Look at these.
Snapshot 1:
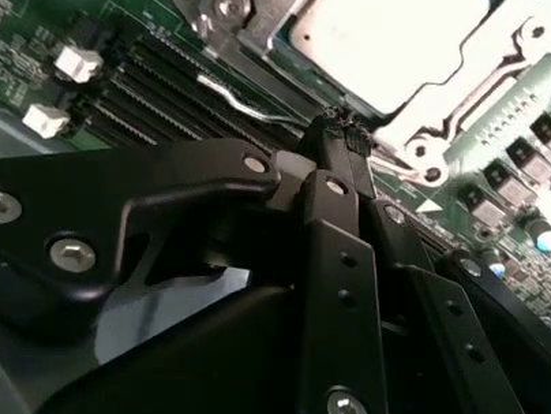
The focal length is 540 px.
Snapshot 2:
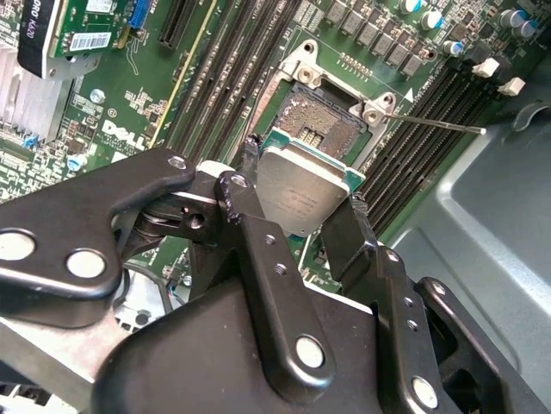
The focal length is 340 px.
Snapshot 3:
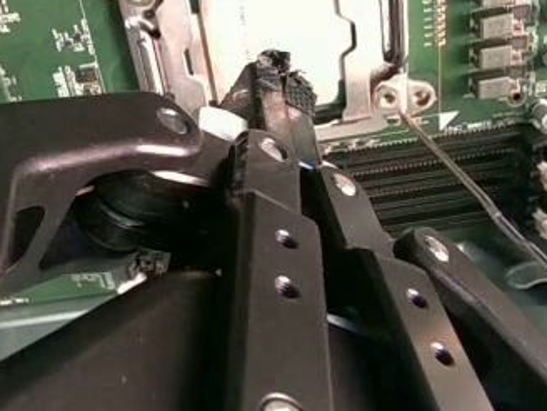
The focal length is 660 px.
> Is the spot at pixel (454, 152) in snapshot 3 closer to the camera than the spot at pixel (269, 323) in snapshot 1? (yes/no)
no
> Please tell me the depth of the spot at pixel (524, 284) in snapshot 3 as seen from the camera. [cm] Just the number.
23.5
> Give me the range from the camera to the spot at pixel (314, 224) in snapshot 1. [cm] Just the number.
10.0
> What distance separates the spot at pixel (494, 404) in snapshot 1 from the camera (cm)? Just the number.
7.4
